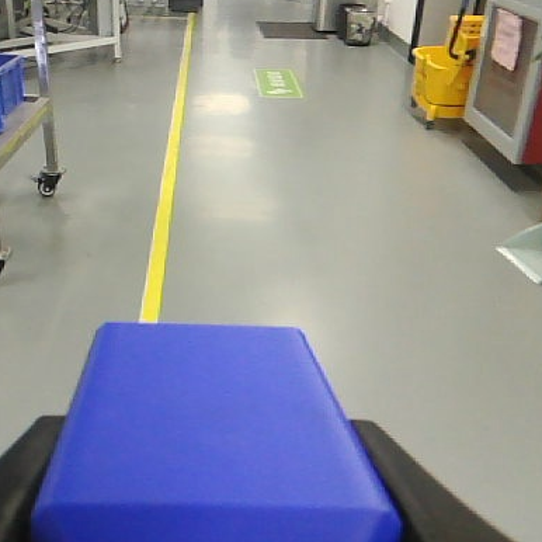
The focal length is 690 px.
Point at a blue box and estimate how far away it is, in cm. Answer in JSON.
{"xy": [215, 516], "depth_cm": 8.8}
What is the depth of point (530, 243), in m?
2.432
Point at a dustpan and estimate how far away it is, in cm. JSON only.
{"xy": [527, 249], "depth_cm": 242.7}
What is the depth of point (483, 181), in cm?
302.0
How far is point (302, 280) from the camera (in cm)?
221.4
